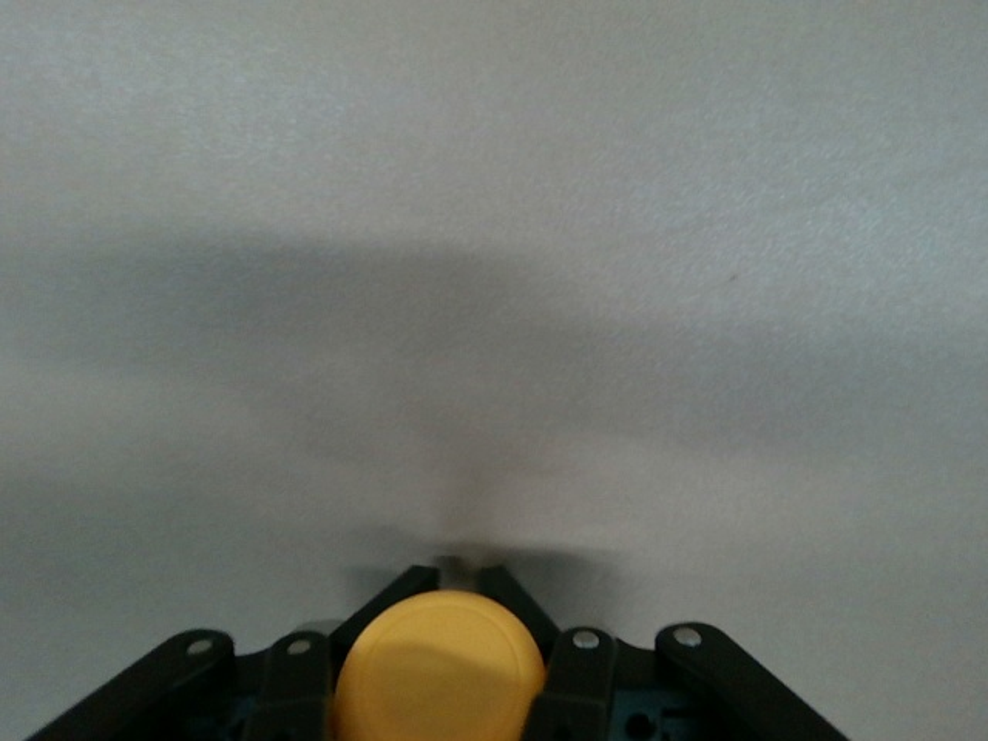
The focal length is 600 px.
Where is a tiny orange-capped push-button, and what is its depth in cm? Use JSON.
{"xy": [448, 667], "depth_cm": 10.2}
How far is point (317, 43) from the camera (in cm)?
13.6
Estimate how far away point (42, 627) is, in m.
0.168
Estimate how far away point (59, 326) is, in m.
0.152
